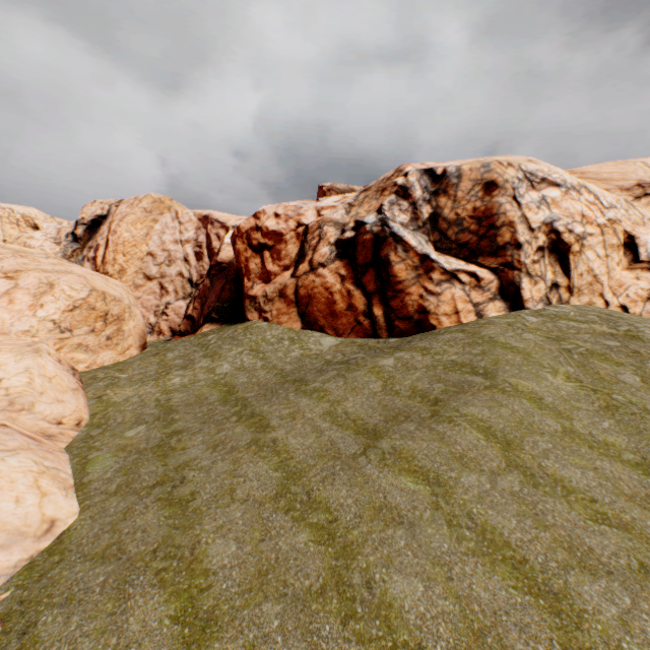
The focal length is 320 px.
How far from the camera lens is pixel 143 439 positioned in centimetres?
1396

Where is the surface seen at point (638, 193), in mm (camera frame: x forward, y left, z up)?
(33000, -31814, 13355)

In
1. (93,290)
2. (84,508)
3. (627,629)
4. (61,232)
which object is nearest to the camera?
(627,629)

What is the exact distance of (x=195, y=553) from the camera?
302 inches

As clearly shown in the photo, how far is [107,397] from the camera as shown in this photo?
19.0 meters

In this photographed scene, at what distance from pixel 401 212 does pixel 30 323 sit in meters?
27.8

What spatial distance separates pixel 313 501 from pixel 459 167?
25.1 metres

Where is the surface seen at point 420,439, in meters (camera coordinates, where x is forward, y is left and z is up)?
(10.91, -3.22, -3.84)

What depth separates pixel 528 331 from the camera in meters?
18.4

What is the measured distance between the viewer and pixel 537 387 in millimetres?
13242

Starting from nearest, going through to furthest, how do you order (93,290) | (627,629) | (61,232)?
1. (627,629)
2. (93,290)
3. (61,232)

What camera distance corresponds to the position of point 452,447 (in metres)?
10.3

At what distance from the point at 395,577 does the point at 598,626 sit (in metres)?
3.58

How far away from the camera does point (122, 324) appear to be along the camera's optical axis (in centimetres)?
2750

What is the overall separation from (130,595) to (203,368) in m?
16.2

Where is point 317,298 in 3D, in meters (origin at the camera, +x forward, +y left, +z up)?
(25.89, 0.61, 2.14)

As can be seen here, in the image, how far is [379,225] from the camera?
23.9m

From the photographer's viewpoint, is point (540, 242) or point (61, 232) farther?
point (61, 232)

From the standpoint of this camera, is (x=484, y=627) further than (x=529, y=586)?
No

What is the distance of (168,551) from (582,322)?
897 inches

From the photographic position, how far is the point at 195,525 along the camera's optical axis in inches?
334

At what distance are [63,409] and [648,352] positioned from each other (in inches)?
1115
